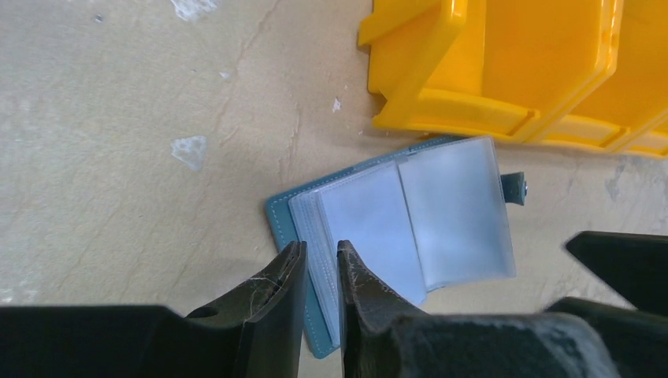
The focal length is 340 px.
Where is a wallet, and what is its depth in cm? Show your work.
Position in the image: (413, 204)
Opposite edges: (377, 157), (428, 291)
Size in pixels = √((428 - 377)² + (291 - 157)²) = 143 px
Physical size ≈ 10.0 cm
Depth = focal length × physical size / size in pixels = 340 × 10.0 / 143 = 23.8 cm
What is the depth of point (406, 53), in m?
0.165
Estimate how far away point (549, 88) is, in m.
0.208
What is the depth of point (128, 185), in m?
0.153
